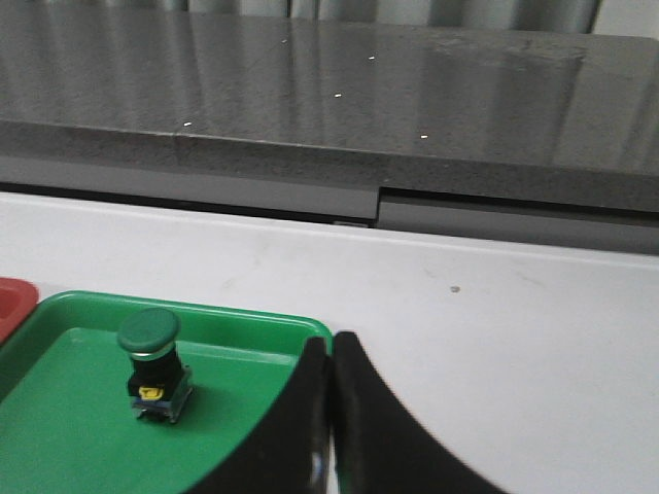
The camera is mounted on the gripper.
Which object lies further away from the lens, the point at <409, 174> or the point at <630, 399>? the point at <409, 174>
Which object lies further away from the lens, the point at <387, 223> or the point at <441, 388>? the point at <387, 223>
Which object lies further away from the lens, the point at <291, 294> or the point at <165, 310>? the point at <291, 294>
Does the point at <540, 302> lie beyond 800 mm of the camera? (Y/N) N
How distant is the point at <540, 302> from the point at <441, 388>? approximately 150 mm
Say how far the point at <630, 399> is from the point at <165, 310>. approximately 347 mm
